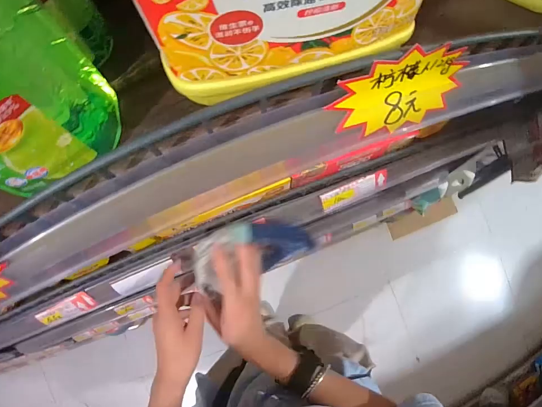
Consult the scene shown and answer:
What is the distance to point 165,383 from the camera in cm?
33.5

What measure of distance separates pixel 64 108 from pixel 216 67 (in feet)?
0.27

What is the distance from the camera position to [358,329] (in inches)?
54.35

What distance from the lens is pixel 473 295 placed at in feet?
4.62

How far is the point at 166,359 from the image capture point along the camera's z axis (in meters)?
0.34

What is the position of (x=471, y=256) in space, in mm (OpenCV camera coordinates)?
(952, 230, 1426)

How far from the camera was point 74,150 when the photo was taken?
6.76 inches

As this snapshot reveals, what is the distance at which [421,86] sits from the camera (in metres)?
0.21

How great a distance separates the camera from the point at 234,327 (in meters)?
0.40

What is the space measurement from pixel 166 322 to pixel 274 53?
0.32m

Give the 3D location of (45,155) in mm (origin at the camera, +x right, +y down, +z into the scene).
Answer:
(-122, -29, 157)

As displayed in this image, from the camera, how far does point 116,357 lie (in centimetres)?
137.5

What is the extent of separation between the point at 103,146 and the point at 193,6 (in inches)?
4.42

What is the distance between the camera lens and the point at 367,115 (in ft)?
0.71

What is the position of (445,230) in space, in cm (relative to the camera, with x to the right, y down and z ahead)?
(81.0, 10.9, 145.3)
